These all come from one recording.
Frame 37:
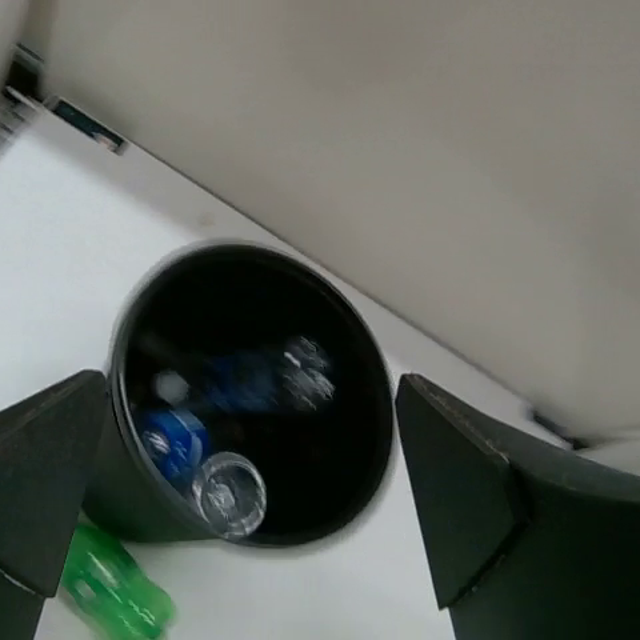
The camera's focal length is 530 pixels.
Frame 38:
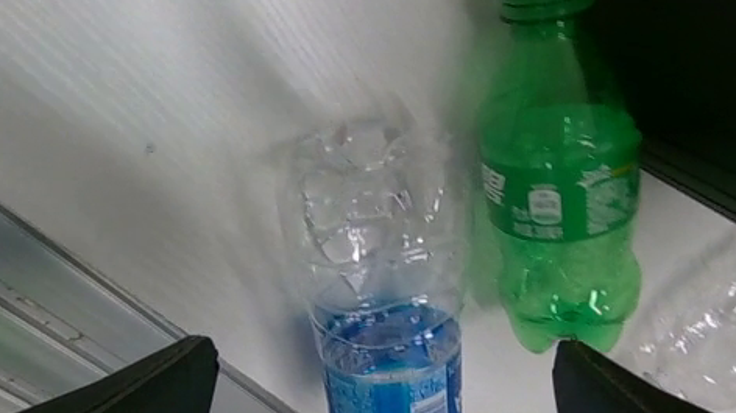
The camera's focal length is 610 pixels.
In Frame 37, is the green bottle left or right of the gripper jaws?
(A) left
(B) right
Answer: (A)
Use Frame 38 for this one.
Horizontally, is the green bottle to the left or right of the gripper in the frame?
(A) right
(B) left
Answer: (A)
